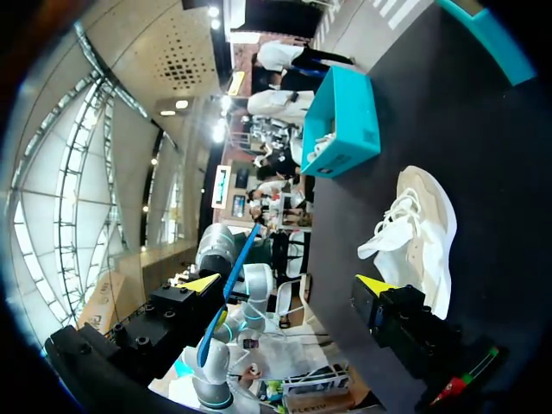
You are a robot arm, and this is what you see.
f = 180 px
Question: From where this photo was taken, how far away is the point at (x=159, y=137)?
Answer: 473.2 cm.

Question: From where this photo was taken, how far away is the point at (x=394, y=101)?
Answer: 35.4 cm.

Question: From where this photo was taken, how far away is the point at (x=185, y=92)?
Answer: 414.8 cm.

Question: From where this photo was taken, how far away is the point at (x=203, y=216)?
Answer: 595.5 cm.

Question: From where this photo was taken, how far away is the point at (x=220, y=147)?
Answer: 553.5 cm.

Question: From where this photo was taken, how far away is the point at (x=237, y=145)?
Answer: 552.1 cm.

